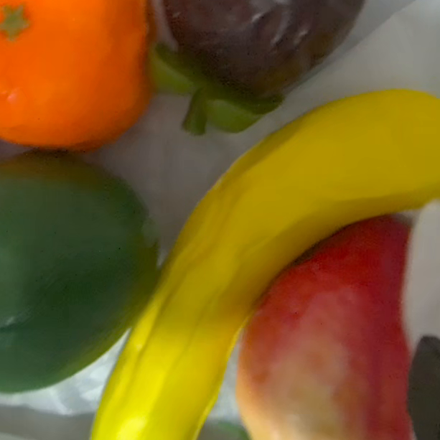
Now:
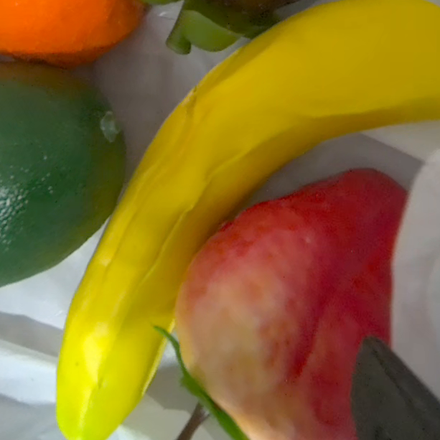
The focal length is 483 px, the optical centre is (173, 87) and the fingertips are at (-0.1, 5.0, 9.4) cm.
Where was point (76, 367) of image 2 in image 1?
out of view
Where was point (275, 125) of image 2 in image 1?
[302, 209]
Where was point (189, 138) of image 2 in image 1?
[219, 224]
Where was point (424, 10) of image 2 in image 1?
[430, 104]
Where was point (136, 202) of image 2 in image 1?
[167, 289]
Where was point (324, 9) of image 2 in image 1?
[340, 104]
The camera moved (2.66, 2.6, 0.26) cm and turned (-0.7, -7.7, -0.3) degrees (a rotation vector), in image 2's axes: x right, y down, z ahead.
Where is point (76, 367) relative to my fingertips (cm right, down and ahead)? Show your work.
Same point in image 1: out of view, so can't triangulate
Depth ≈ 14.0 cm
Right of the camera ≈ -2.8 cm
Down from the camera ≈ 7.6 cm
Offset = (right, down, depth) − fingertips = (-2.8, 7.6, 14.0) − (-0.1, 5.0, 9.4) = (-2.7, 2.6, 4.6) cm
If I closed now, would that point be between the fingertips? no
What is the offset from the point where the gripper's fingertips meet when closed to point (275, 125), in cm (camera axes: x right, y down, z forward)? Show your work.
Same point in image 1: (302, 209)
Lens distortion: small
Without the rotation = (302, 209) rotated by (0.7, 7.7, 0.3) degrees = (373, 209)
Disparity in x = 373 − 275 = 98 px
Pixels from centre = 373 − 173 = 200 px
Depth = (focal length × move right − pixels from centre × move ahead) ÷ disparity = (483 × 2.66 − 200 × 0.26) ÷ 98 = (1284.78 − 52) ÷ 98 = 1232.78 ÷ 98 = 12.6 cm
Right of the camera = (x − centre x) × depth ÷ focal length = (275 − 173) × 12.6 ÷ 483 = 2.7 cm
Down from the camera = (y − centre y) × depth ÷ focal length = (125 − 87) × 12.6 ÷ 483 = 1.0 cm
Offset = (right, down, depth) − fingertips = (2.7, 1.0, 12.6) − (-0.1, 5.0, 9.4) = (2.8, -4.0, 3.2) cm
If I closed now, would that point be between the fingertips? no
